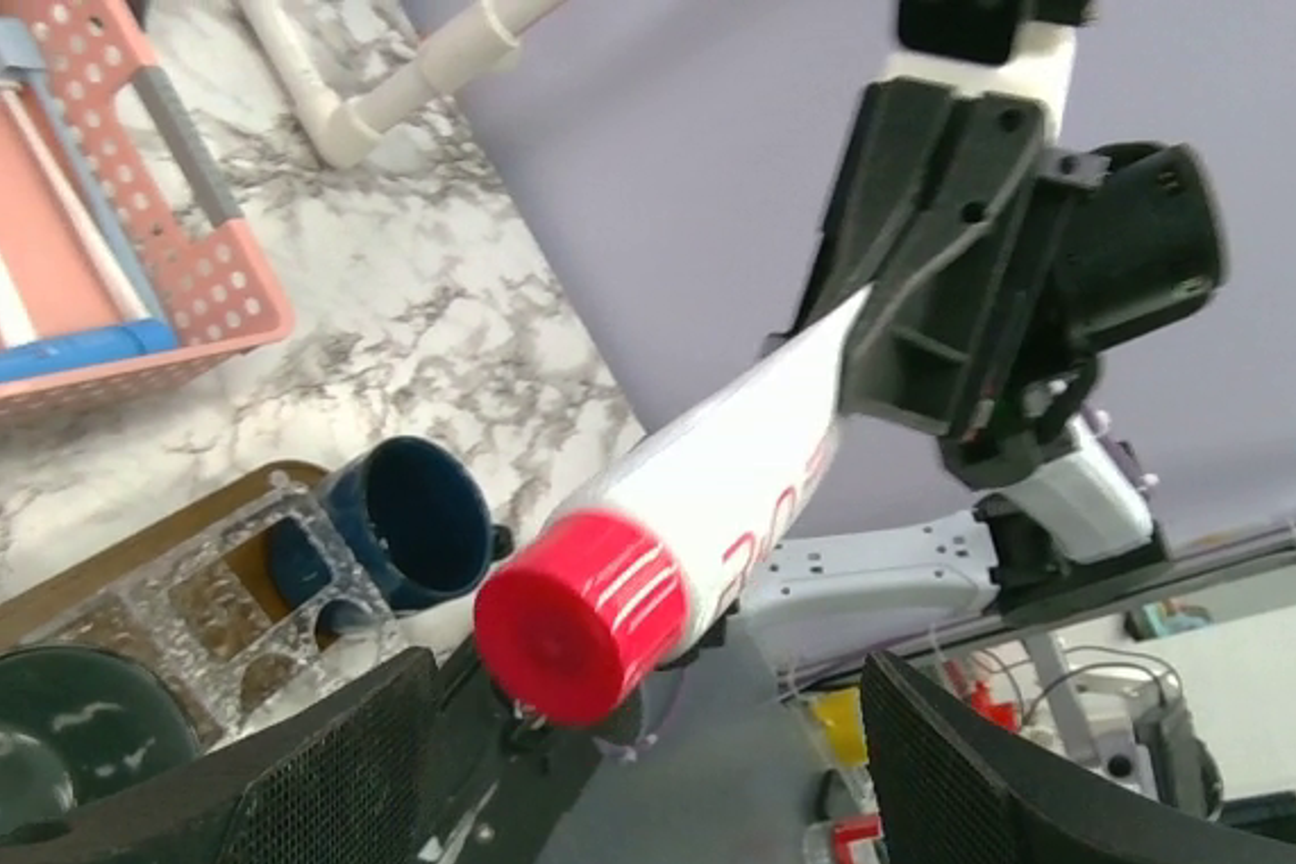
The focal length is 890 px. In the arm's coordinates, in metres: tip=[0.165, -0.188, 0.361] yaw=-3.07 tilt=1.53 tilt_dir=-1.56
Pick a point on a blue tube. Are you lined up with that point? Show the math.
Blue tube: at (3, 363)
Spot straight below the gripper: (648, 668)
Error right in the image ≈ -0.067 m
Error up in the image ≈ 0.213 m
Image right, in the arm's axes = (cos(yaw), sin(yaw)) = (cos(-3.07), sin(-3.07)) = (-0.997, -0.072)
Image up, in the arm's axes = (-sin(yaw), cos(yaw)) = (0.072, -0.997)
Move = error right × image right + error up × image up = -0.067 × (-0.997, -0.072) + 0.213 × (0.072, -0.997) = (0.082, -0.208) m
Target = tip + move = (0.165, -0.188) + (0.082, -0.208) = (0.247, -0.396) m
Distance to move = √(0.082² + (-0.208)²) = 0.224 m
Lined up (within 0.02 m)? 0.224 ≥ 0.02, so no
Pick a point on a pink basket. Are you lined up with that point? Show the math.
Pink basket: at (223, 300)
Spot straight below the gripper: (648, 668)
Error right in the image ≈ -0.005 m
Error up in the image ≈ 0.308 m
Image right, in the arm's axes = (cos(yaw), sin(yaw)) = (cos(-3.07), sin(-3.07)) = (-0.997, -0.072)
Image up, in the arm's axes = (-sin(yaw), cos(yaw)) = (0.072, -0.997)
Move = error right × image right + error up × image up = -0.005 × (-0.997, -0.072) + 0.308 × (0.072, -0.997) = (0.027, -0.307) m
Target = tip + move = (0.165, -0.188) + (0.027, -0.307) = (0.192, -0.495) m
Distance to move = √(0.027² + (-0.307)²) = 0.308 m
Lined up (within 0.02 m)? 0.308 ≥ 0.02, so no
